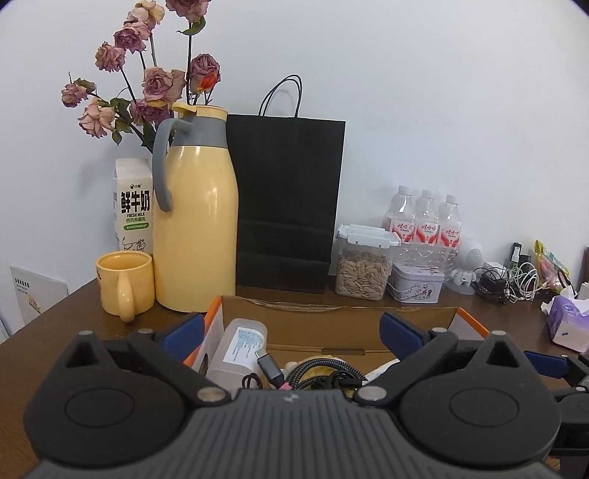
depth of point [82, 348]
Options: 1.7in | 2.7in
2.7in
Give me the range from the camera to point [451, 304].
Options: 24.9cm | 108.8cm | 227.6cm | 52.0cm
52.0cm
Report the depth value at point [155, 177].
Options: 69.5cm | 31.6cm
31.6cm
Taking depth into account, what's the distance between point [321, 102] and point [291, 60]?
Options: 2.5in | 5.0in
5.0in
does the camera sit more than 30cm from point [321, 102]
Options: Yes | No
Yes
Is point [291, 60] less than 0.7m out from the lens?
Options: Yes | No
Yes
